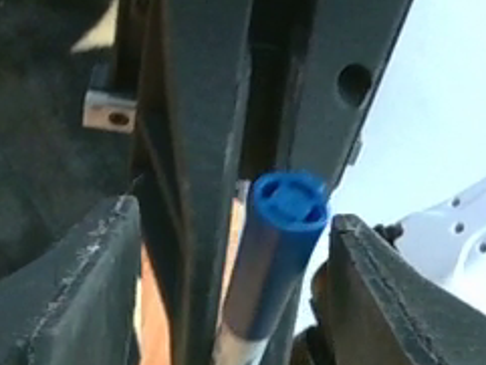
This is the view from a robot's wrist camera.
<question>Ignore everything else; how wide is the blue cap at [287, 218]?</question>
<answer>approximately 1.1 centimetres</answer>
